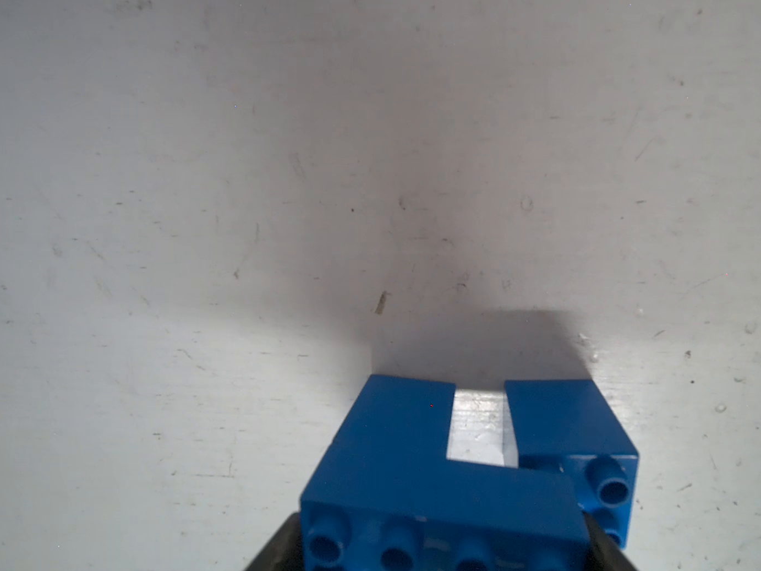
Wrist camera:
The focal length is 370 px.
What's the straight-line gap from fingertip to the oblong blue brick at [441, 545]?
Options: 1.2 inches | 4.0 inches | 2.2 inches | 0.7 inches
0.7 inches
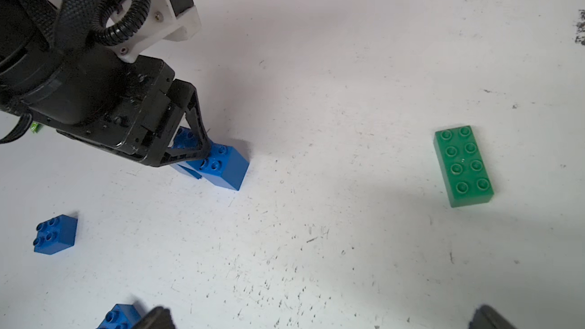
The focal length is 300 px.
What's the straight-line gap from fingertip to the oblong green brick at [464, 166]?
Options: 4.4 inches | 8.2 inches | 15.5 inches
8.2 inches
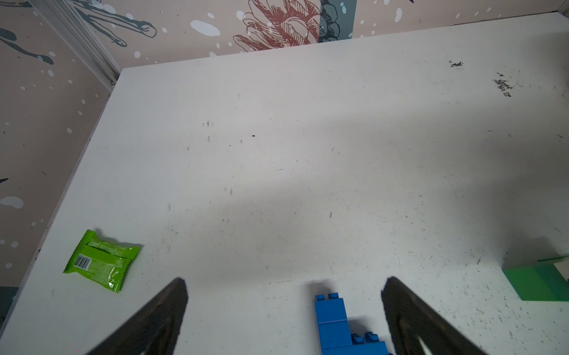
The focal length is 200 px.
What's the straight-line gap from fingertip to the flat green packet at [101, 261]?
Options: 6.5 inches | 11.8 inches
11.8 inches
